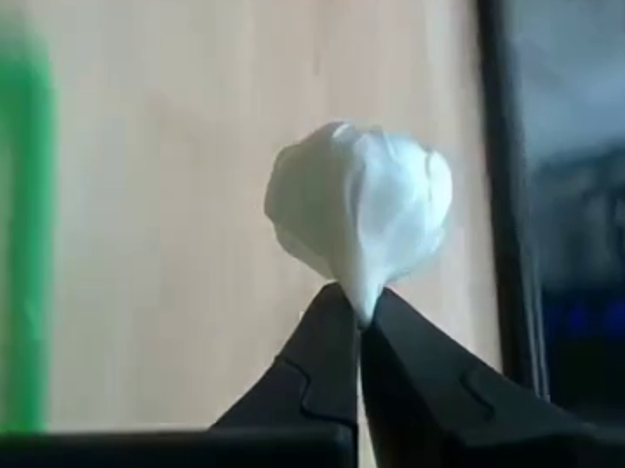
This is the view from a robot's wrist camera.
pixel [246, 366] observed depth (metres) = 0.218
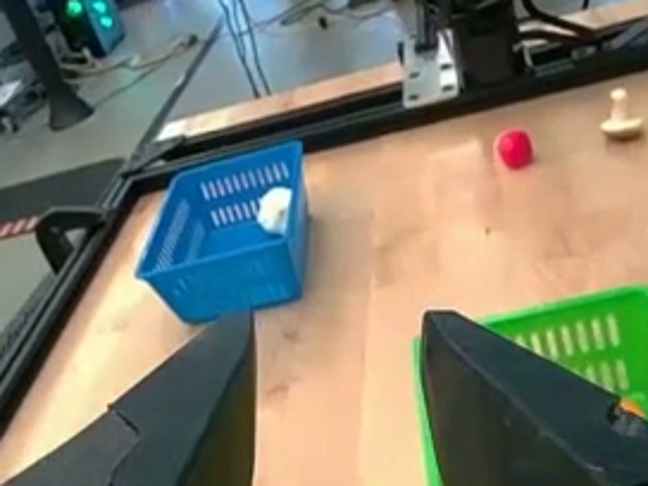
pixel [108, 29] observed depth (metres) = 4.717
